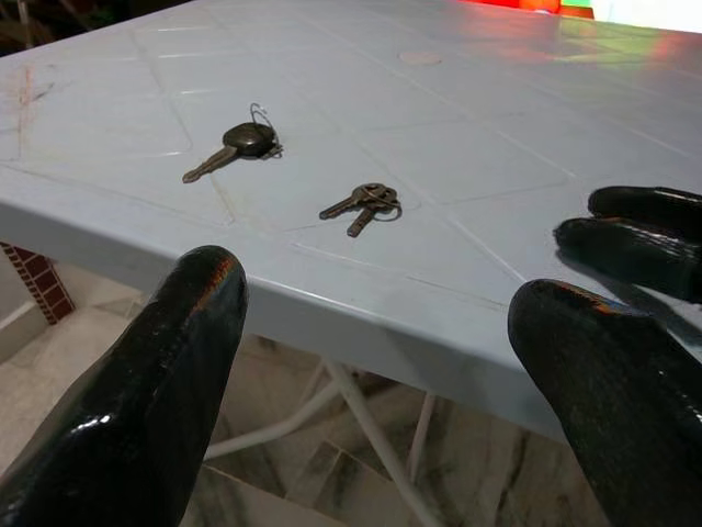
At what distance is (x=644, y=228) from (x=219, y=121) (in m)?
0.299

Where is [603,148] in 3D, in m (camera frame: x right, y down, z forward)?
(0.192, -0.086, 0.343)

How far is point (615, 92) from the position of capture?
0.445 m

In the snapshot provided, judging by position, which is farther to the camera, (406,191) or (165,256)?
(406,191)

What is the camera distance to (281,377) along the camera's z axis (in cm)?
100.1

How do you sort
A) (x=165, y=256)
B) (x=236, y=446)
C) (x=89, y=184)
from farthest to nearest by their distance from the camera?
(x=236, y=446)
(x=89, y=184)
(x=165, y=256)

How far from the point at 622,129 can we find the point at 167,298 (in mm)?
413

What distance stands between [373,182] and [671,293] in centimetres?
16.6

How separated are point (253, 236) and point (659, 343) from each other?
0.675ft

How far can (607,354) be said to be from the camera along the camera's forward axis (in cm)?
7.0

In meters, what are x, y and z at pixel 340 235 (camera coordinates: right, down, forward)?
(-0.008, -0.014, 0.248)

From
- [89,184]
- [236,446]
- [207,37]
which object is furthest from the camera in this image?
[236,446]

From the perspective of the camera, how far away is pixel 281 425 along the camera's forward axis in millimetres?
813

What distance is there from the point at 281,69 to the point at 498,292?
34.8cm

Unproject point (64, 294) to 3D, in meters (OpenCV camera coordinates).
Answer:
(-0.709, 0.085, 1.085)

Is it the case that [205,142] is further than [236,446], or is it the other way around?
[236,446]

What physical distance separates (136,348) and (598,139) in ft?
1.262

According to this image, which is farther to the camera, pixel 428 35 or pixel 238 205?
pixel 428 35

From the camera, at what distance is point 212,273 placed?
3.37 inches

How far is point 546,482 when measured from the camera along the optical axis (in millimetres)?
853

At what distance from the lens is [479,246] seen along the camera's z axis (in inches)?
9.57

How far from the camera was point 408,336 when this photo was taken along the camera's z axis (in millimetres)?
199

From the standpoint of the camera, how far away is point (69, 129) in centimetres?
33.8
